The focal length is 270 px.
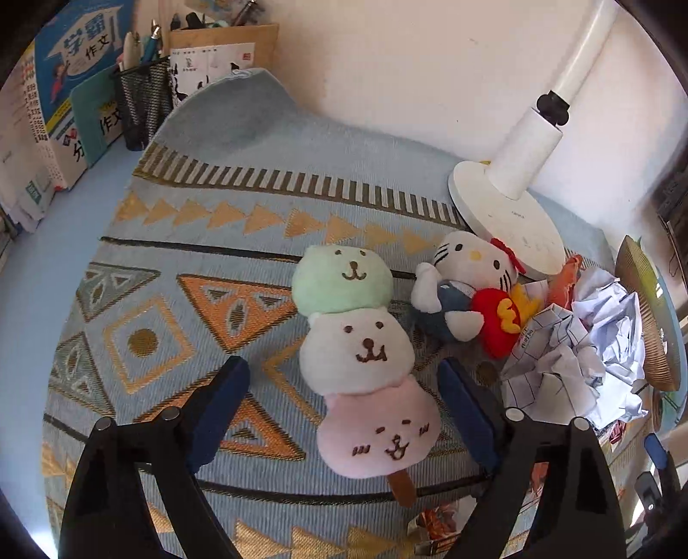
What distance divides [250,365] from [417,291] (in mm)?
88

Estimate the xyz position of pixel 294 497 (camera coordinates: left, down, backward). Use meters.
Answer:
(0.021, 0.095, -0.090)

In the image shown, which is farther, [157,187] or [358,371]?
[157,187]

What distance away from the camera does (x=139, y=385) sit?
98 mm

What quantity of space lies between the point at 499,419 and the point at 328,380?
62mm

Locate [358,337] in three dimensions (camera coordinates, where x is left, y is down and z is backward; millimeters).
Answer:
(-7, 19, -98)

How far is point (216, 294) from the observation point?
13.4 centimetres

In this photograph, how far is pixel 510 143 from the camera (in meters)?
0.200

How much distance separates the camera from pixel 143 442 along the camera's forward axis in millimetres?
50

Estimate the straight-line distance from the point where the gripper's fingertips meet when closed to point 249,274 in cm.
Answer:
6.9

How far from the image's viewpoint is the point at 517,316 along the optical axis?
0.119 meters

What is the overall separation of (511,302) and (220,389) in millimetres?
144

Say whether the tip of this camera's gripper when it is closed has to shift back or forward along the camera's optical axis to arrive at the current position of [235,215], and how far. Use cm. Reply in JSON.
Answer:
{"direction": "forward", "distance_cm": 3.4}

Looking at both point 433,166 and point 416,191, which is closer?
point 416,191

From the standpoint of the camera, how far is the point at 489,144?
0.851 feet

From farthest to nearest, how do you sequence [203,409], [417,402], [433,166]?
[433,166], [417,402], [203,409]

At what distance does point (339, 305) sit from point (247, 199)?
0.385ft

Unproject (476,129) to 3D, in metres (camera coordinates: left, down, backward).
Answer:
(-0.162, -0.189, -0.245)

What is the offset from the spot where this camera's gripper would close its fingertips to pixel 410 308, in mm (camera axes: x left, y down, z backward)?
(-41, -22, -24)

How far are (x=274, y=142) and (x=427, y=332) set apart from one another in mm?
209

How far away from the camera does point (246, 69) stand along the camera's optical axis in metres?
0.132

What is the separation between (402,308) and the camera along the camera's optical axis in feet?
0.505

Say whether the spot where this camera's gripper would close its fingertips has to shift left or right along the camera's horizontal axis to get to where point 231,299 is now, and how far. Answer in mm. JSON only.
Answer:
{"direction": "left", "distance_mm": 59}

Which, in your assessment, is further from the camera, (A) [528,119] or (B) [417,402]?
(A) [528,119]

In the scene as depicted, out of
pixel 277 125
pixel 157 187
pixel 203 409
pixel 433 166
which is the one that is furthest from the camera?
pixel 433 166

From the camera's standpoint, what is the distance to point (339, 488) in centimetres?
9.7

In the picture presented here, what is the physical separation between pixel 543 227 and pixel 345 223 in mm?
228
